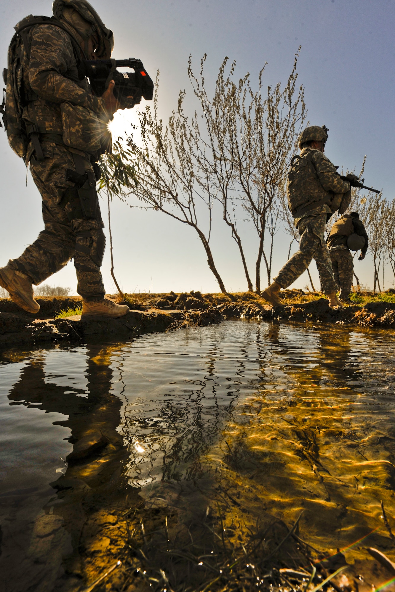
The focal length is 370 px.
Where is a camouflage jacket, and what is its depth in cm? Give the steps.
Position in the image: (53, 78)
Opposite edges: (45, 25), (62, 132)
Size in the image = sqrt((62 - 45)**2 + (132 - 25)**2) = 108 px
Actual size ~ 57.3 cm
Distance = focal length * actual size / size in the image = 370 * 57.3 / 108 = 196.3 cm
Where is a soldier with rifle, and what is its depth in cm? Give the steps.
Position in the image: (312, 212)
Opposite edges: (278, 303), (323, 125)
Size in the image = sqrt((323 - 278)**2 + (303 - 125)**2) = 184 px
Actual size ~ 159.9 cm
Distance = focal length * actual size / size in the image = 370 * 159.9 / 184 = 321.5 cm
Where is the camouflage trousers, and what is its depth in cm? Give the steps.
Position in the image: (63, 229)
Opposite edges: (47, 142), (85, 299)
Size in the image = sqrt((85 - 47)**2 + (299 - 142)**2) = 162 px
Actual size ~ 94.0 cm
Distance = focal length * actual size / size in the image = 370 * 94.0 / 162 = 214.7 cm
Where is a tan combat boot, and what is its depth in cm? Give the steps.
Position in the image: (104, 309)
Opposite edges: (82, 307), (129, 310)
Size in the image = sqrt((129 - 82)**2 + (310 - 307)**2) = 47 px
Actual size ~ 29.7 cm
Distance = focal length * actual size / size in the image = 370 * 29.7 / 47 = 233.8 cm
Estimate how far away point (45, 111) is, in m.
2.030
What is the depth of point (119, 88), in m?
2.292
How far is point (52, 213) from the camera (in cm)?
213.8
